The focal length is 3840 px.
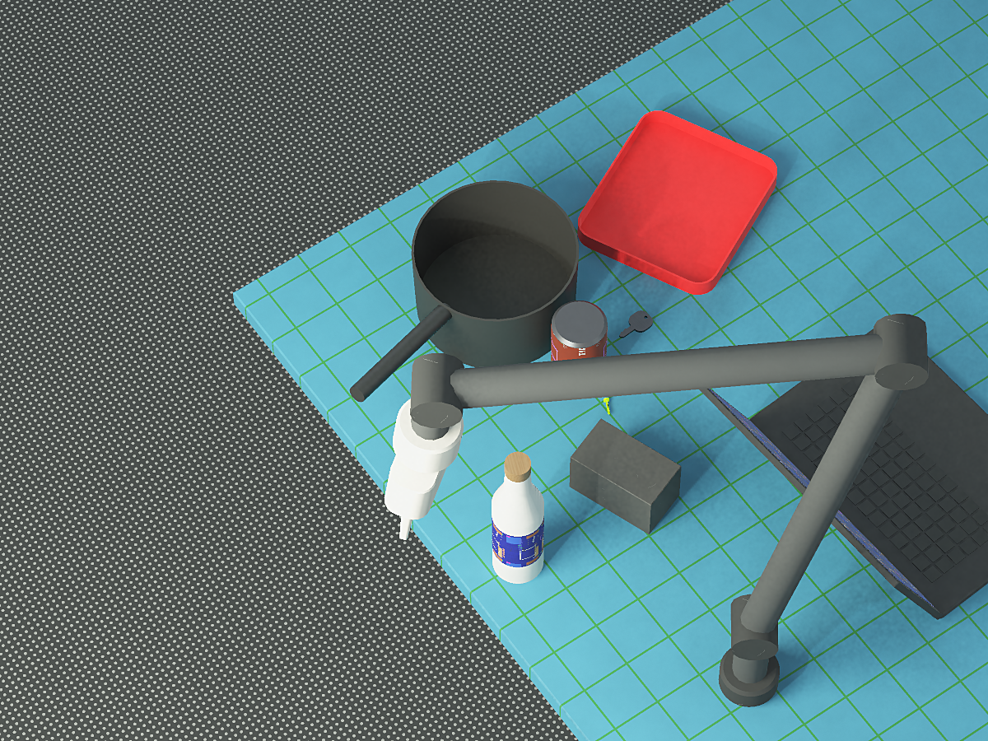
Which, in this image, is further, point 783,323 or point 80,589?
point 80,589

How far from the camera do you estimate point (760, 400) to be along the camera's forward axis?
15.094 feet

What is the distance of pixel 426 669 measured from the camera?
17.394 feet

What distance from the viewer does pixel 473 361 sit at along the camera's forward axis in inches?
181.70

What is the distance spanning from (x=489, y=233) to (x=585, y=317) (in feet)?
0.825

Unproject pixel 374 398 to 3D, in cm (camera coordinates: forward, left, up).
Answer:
(460.5, 14.4, -3.4)

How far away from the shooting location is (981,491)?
14.831 ft

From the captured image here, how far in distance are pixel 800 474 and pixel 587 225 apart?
1.534 ft

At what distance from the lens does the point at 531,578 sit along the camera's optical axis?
4.474 m

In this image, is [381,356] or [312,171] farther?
[312,171]

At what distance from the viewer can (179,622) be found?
5.342 meters

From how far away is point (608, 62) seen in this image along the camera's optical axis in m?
5.828

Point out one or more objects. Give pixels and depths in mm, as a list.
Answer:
- pot (487, 278): 4687 mm
- bottle (518, 523): 4354 mm

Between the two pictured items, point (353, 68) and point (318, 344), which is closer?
point (318, 344)

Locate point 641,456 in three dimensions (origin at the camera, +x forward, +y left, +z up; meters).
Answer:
(4.480, -0.172, -0.100)

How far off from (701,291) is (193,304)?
1.166m

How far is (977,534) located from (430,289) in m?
0.731

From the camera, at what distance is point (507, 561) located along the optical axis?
174.59 inches
